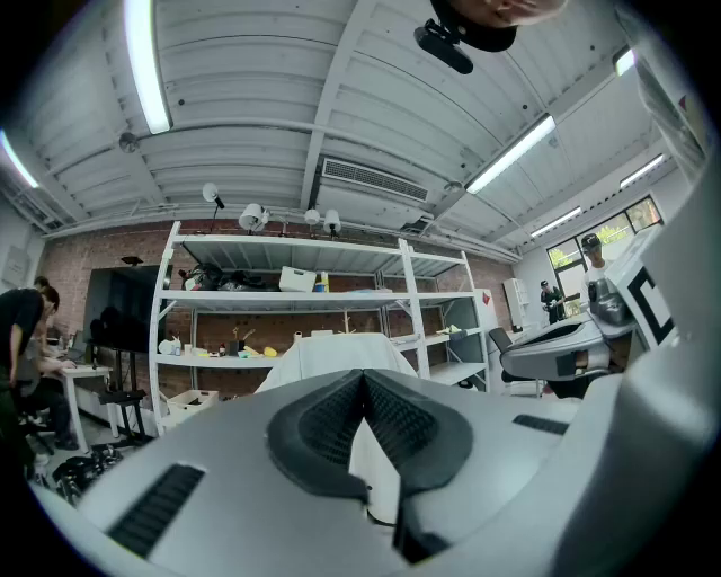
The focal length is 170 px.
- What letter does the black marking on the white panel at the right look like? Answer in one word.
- C
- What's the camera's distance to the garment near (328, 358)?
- 0.40 m
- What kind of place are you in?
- You are in an indoor workshop or lab with a brick wall and a white ceiling.
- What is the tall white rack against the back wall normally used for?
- Storing things
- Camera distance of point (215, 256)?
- 1.20 m
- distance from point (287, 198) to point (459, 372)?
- 2.86 m
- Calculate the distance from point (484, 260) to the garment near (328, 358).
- 4.30 m
